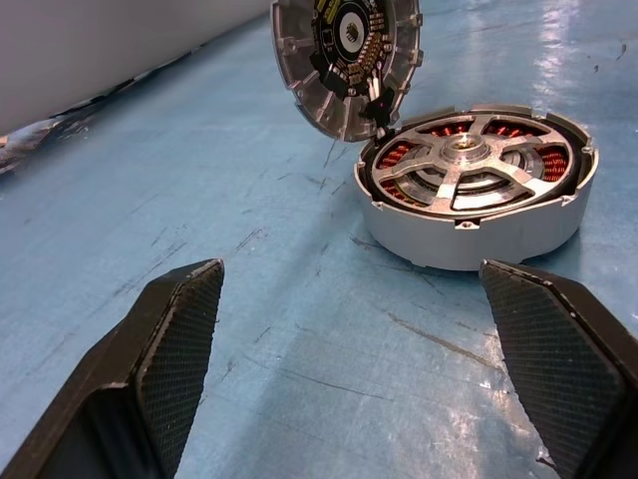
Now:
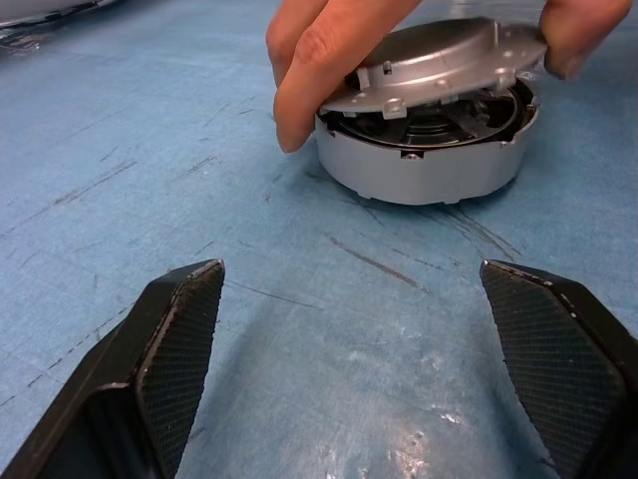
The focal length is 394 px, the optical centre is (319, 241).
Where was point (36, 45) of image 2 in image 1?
[85, 128]
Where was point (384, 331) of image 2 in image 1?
[462, 424]
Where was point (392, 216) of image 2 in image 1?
[450, 282]
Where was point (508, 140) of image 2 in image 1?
[570, 193]
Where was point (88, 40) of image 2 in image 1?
[129, 117]
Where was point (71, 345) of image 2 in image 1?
hidden
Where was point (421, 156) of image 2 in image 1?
[477, 223]
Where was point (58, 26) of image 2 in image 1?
[102, 105]
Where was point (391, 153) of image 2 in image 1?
[444, 223]
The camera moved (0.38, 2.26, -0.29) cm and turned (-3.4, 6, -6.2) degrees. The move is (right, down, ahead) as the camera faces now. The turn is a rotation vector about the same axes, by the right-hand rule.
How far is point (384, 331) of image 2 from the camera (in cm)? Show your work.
In image 1: (462, 424)
Lens distortion: small
Without the rotation = (462, 424) rotated by (3.4, -6, 6.2) degrees = (396, 403)
Disparity in y = 403 - 331 = 72 px
Pixels from centre = 403 - 241 = 162 px
Depth = (focal length * move down - pixels from centre * move ahead) / disparity = (394 * 2.26 - 162 * (-0.29)) / 72 = (890.44 - (-46.98)) / 72 = 937.42 / 72 = 13.0 cm
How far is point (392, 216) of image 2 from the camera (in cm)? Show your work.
In image 1: (450, 282)
Lens distortion: small
Without the rotation = (450, 282) rotated by (3.4, -6, 6.2) degrees = (401, 269)
Disparity in y = 269 - 216 = 53 px
Pixels from centre = 269 - 241 = 28 px
Depth = (focal length * move down - pixels from centre * move ahead) / disparity = (394 * 2.26 - 28 * (-0.29)) / 53 = (890.44 - (-8.12)) / 53 = 898.56 / 53 = 17.0 cm
